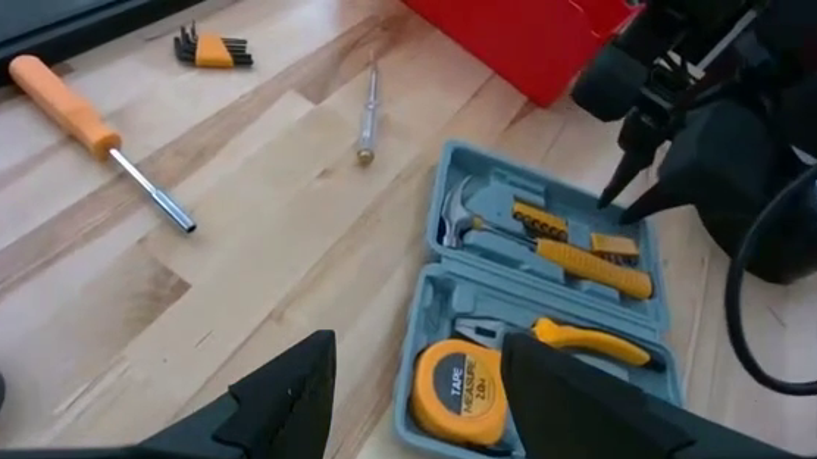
what side of the orange tape measure at pixel (x=462, y=396) is the gripper on, horizontally speaking, in this image?
1. right
2. left
-> 2
Vertical direction only, in the image: which way is the orange tape measure at pixel (x=462, y=396) from the hammer at pixel (x=542, y=242), up or down?
1. down
2. up
-> 1
In the photo, does the hammer at pixel (x=542, y=242) sit to the right or to the left of the fingertips?
1. left
2. right
-> 2
